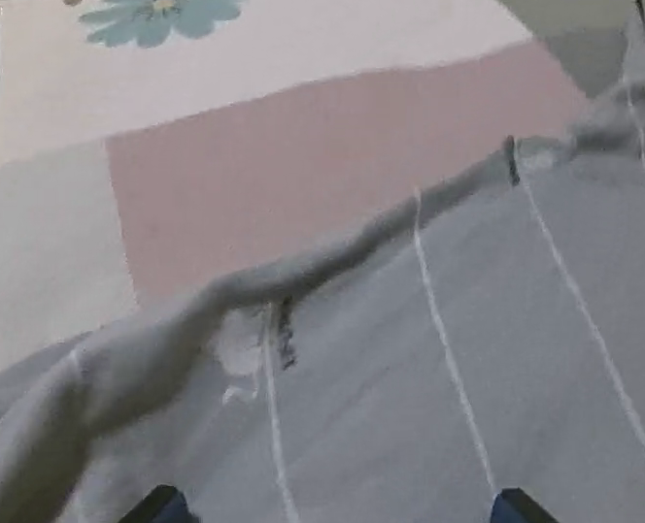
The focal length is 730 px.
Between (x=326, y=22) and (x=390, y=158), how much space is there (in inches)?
3.39

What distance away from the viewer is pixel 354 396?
17.6 cm

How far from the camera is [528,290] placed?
0.195m

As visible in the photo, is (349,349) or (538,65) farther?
(538,65)

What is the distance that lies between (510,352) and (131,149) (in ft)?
0.464

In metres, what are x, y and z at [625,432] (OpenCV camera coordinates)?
(0.077, 0.042, 0.169)

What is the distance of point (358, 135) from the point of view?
0.796 feet

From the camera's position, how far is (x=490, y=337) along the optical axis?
18.6cm

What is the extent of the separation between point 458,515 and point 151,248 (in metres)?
0.116

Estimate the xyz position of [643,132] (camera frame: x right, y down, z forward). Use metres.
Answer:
(0.112, -0.047, 0.235)

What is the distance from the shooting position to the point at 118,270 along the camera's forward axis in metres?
0.206

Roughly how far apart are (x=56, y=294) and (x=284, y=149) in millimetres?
87

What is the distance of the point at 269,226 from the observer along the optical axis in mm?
216

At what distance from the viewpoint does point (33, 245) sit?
0.698 feet

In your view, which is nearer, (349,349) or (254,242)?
(349,349)

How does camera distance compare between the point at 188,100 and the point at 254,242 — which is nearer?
the point at 254,242

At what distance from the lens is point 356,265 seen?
0.661 ft

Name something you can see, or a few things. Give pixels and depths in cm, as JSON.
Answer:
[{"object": "grey shirt", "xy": [589, 340], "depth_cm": 18.5}]
